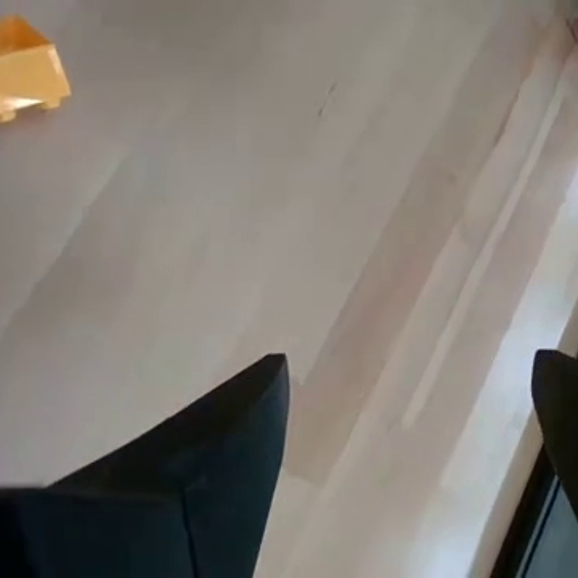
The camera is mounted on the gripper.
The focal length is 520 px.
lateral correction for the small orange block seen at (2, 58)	Left.
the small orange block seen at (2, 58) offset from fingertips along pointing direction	94 mm.
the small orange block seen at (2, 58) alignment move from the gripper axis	Left: 130 mm, up: 67 mm.
